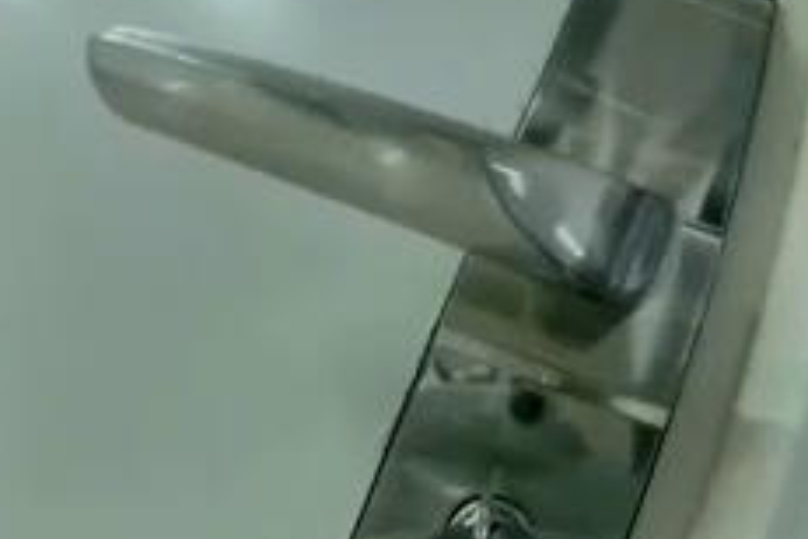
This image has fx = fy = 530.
[request] Edge to edge, how wide is the steel lever handle (centimetres)?
[reply] 2.1 centimeters.
[request] What is the depth value of the white door (centimetres)?
[reply] 14.9 centimeters.
[request] How far away does the lock plate sit from the point where this was shot (centimetres)?
[reply] 15.7 centimeters.
